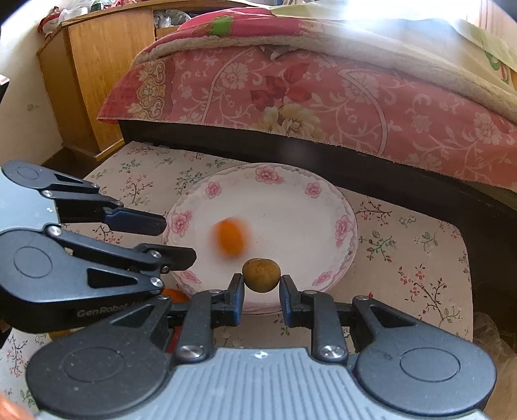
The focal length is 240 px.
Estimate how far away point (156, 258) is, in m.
0.13
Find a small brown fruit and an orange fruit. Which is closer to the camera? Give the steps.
Small brown fruit: pixel (261, 273), depth: about 13.9 cm
Orange fruit: pixel (230, 234), depth: about 21.5 cm
Comparison: 13.9 < 21.5
Answer: small brown fruit
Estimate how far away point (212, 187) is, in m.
0.27
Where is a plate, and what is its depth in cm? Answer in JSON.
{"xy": [300, 220], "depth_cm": 24.8}
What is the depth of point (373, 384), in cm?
4.3
